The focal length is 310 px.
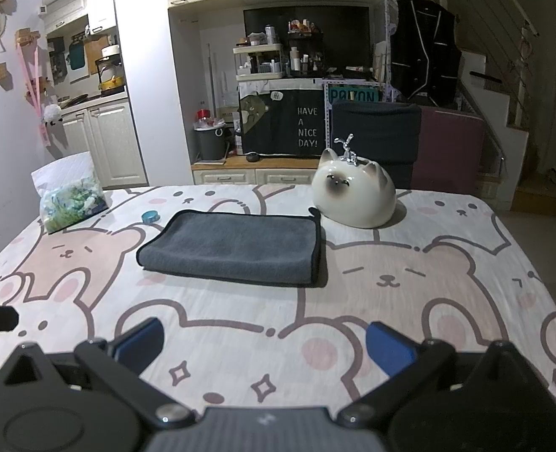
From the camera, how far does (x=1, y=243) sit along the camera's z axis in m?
0.794

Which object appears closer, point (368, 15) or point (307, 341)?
point (307, 341)

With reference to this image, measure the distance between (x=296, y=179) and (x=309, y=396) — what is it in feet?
6.576

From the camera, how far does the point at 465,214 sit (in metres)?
0.591

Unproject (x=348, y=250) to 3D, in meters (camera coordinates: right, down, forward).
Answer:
(0.116, 0.040, 0.509)

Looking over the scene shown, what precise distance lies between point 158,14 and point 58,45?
4.855 ft

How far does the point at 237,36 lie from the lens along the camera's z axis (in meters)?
2.142

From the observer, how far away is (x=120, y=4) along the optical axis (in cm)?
164.7

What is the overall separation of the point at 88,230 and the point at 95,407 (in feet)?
2.270

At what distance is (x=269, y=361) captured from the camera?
0.338 meters

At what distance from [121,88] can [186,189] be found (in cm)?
192.2

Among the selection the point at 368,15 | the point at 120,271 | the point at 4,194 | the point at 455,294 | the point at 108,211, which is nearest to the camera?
the point at 455,294

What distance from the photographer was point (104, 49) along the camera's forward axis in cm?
191.5

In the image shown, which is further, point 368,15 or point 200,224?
point 368,15

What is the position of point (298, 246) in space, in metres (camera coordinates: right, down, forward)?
(0.033, 0.032, 0.506)

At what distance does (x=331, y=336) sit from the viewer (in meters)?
0.363

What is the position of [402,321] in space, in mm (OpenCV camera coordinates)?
(164, 121, 373)

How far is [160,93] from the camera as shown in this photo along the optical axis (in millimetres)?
2019

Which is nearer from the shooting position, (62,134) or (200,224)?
(200,224)

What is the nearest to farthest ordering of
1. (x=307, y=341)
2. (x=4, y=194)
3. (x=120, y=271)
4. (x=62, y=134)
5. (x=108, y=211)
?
(x=307, y=341) < (x=120, y=271) < (x=108, y=211) < (x=4, y=194) < (x=62, y=134)

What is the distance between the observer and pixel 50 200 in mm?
608

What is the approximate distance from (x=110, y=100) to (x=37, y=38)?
1407mm

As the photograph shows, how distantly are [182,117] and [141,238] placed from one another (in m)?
1.783
